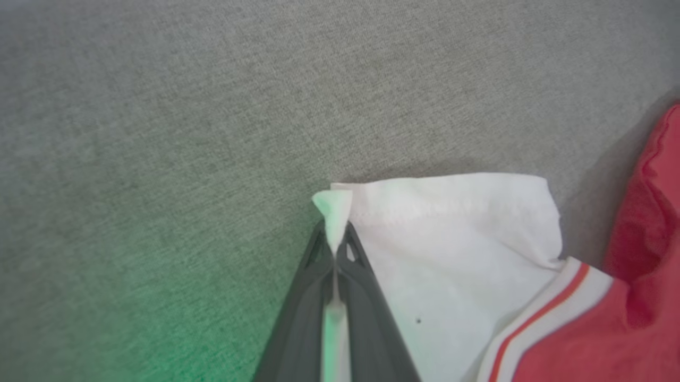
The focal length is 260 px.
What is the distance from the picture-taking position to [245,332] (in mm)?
101

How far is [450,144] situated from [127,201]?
0.14 metres

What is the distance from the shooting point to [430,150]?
130mm

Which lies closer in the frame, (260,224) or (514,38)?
(260,224)

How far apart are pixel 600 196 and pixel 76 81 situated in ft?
0.93

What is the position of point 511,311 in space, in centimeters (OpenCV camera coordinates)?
(8.5, 6.4, 12.5)

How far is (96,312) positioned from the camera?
90mm

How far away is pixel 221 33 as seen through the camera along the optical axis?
0.369 feet

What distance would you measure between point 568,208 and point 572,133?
0.05 metres

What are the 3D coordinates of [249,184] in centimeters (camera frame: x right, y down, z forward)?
(-3.7, 0.1, 10.7)

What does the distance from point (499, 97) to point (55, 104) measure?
0.21m

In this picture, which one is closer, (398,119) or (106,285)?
(106,285)

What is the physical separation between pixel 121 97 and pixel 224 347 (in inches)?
4.20

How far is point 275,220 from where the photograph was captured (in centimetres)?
10.8

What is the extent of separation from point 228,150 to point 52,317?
0.09 meters

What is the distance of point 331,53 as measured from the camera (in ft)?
0.41

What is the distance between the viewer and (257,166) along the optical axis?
109mm

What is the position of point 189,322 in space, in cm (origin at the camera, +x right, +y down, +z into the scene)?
(-5.7, 5.4, 9.7)

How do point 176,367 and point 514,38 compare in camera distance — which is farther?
point 514,38

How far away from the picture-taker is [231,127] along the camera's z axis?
10.9 centimetres

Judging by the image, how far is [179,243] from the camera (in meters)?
0.10
